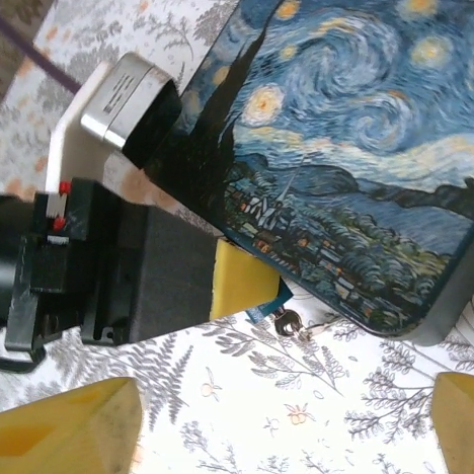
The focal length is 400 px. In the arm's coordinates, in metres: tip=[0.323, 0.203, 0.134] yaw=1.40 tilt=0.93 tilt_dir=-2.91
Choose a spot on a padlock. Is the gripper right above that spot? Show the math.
Padlock: pixel (277, 302)
Going straight down, the gripper lands at: (400, 397)
Gap right in the picture ≈ -0.046 m
Gap up in the picture ≈ 0.046 m
Picture right, in the arm's axes = (cos(yaw), sin(yaw)) = (cos(1.40), sin(1.40)) = (0.170, 0.985)
Picture up, in the arm's axes = (-sin(yaw), cos(yaw)) = (-0.985, 0.170)
Move = gap right × picture right + gap up × picture up = -0.046 × (0.170, 0.985) + 0.046 × (-0.985, 0.170) = (-0.053, -0.037) m
Goal = tip + move = (0.323, 0.203) + (-0.053, -0.037) = (0.270, 0.166) m
Length of the move = √((-0.053)² + (-0.037)²) = 0.065 m
Lined up (within 0.02 m)? 0.065 ≥ 0.02, so no
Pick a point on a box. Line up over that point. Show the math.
Box: pixel (380, 152)
Going straight down, the gripper lands at: (400, 397)
Gap right in the picture ≈ 0.022 m (measured in the arm's xy plane; from this camera angle, the point appears left of the landing spot)
Gap up in the picture ≈ 0.086 m
Picture right, in the arm's axes = (cos(yaw), sin(yaw)) = (cos(1.40), sin(1.40)) = (0.170, 0.985)
Picture up, in the arm's axes = (-sin(yaw), cos(yaw)) = (-0.985, 0.170)
Move = gap right × picture right + gap up × picture up = 0.022 × (0.170, 0.985) + 0.086 × (-0.985, 0.170) = (-0.081, 0.036) m
Goal = tip + move = (0.323, 0.203) + (-0.081, 0.036) = (0.242, 0.239) m
Length of the move = √((-0.081)² + 0.036²) = 0.089 m
Already lined up (within 0.02 m)? 0.089 ≥ 0.02, so no
